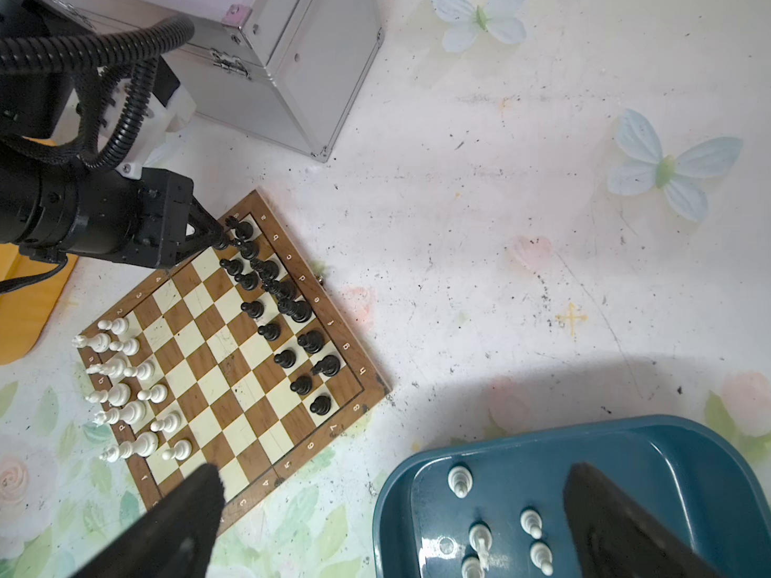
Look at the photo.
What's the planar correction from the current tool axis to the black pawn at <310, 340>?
To center the black pawn at <310, 340> on the tool axis, the gripper moves 2.7 inches to the left and 3.6 inches down.

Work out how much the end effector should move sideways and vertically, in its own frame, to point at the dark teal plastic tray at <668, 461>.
Shift 8.6 inches to the right and 6.1 inches down.

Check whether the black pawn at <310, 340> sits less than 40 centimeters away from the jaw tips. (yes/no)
yes

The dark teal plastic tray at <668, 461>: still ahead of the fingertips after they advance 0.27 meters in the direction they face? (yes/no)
no

